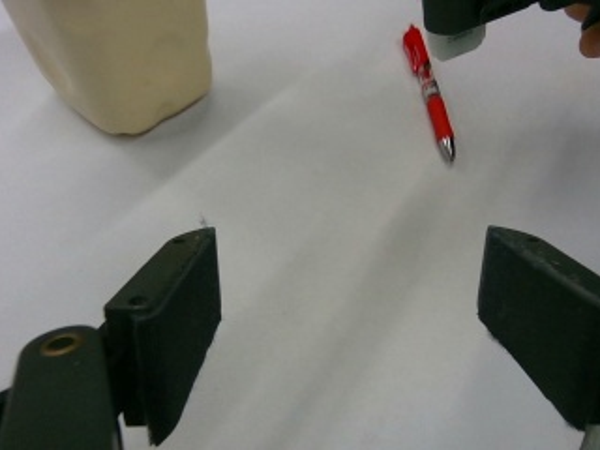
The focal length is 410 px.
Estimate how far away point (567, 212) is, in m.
0.260
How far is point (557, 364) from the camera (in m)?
0.078
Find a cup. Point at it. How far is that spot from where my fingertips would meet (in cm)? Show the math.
Where the fingertips would meet: pixel (353, 252), depth ≈ 11.4 cm
Cup: pixel (122, 57), depth ≈ 20.1 cm
Ahead = object depth - fingertip depth = 20.1 - 11.4 = 8.7 cm
Right of the fingertips ≈ -10.7 cm
Down from the fingertips ≈ -9.1 cm
Distance = √(ahead² + right² + down²) = √(8.7² + (-10.7)² + (-9.1)²) = 16.5 cm
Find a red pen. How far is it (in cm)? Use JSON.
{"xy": [430, 89], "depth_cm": 29.5}
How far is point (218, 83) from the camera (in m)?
0.289
